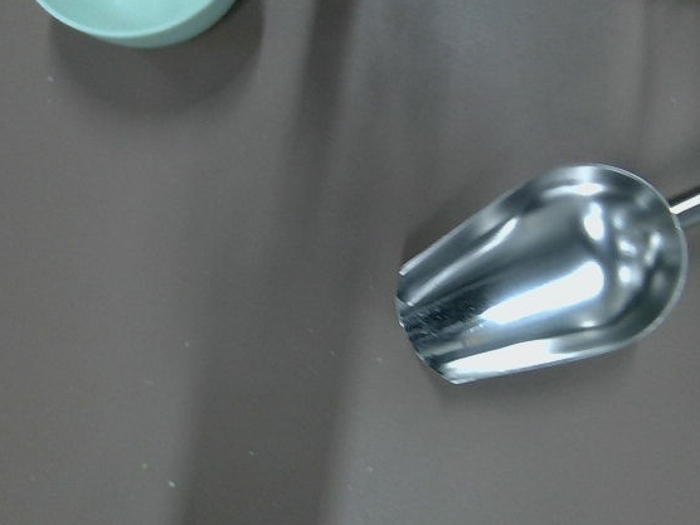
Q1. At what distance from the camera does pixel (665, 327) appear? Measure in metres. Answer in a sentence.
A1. The estimated depth of pixel (665, 327) from the camera is 0.327 m.

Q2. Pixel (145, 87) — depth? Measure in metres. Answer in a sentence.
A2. The depth of pixel (145, 87) is 0.358 m.

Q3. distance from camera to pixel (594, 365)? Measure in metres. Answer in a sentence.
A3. The depth at pixel (594, 365) is 0.329 m.

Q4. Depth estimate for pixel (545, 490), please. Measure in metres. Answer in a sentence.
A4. The distance between the lens and pixel (545, 490) is 0.328 m.

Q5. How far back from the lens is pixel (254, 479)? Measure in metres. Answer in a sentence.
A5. The range from the camera to pixel (254, 479) is 0.341 m.

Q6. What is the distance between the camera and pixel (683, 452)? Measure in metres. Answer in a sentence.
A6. Pixel (683, 452) lies at roughly 0.323 m from the camera.

